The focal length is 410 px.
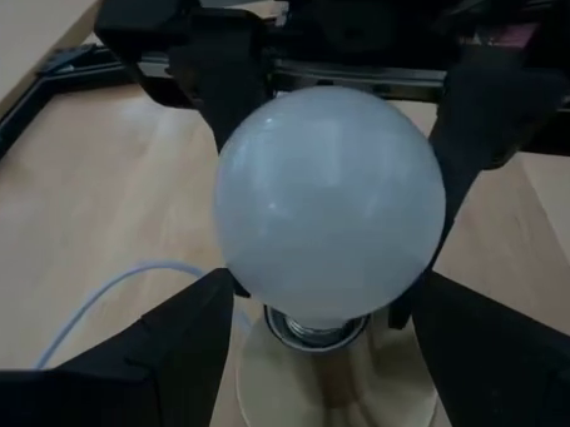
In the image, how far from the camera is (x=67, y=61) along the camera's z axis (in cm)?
49.4

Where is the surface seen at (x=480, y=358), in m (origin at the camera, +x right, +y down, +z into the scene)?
(0.036, 0.027, 0.074)

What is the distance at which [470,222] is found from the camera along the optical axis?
9.96 inches

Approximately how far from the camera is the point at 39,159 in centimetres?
39.9

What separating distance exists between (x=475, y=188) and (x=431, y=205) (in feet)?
0.685

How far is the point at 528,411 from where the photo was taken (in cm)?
6.2

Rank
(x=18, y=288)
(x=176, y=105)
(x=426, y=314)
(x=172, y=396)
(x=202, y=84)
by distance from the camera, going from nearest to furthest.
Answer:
(x=172, y=396), (x=426, y=314), (x=202, y=84), (x=176, y=105), (x=18, y=288)

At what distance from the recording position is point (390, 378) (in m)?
0.181

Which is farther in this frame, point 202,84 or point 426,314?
point 202,84

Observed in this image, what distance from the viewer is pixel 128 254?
0.945ft

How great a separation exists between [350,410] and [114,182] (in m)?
0.270

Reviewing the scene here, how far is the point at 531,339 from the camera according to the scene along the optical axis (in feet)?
0.218

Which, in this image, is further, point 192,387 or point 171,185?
point 171,185

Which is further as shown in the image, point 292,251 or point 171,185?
point 171,185

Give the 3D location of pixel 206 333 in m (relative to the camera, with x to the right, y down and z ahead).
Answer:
(-0.016, 0.024, 0.081)

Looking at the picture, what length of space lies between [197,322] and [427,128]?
290mm

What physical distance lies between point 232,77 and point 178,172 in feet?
0.727

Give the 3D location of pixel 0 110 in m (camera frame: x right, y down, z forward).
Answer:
(-0.336, -0.121, 0.475)

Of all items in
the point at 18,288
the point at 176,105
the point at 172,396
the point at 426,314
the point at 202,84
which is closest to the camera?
the point at 172,396

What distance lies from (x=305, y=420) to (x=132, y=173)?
257 mm

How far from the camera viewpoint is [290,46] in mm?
139

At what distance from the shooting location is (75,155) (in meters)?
0.390

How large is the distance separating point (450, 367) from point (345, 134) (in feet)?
0.175
